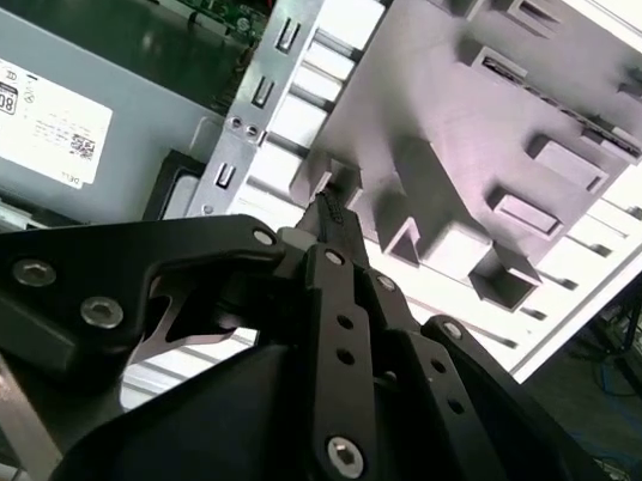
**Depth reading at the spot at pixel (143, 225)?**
approximately 9.6 centimetres

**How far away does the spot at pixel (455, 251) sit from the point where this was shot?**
approximately 24.3 centimetres

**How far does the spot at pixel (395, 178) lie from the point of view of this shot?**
approximately 37.3 centimetres

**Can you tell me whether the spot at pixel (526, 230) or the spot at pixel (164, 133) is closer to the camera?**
the spot at pixel (164, 133)

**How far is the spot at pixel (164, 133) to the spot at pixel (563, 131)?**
approximately 29.0 centimetres

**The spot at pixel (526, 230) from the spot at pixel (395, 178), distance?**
approximately 11.8 centimetres

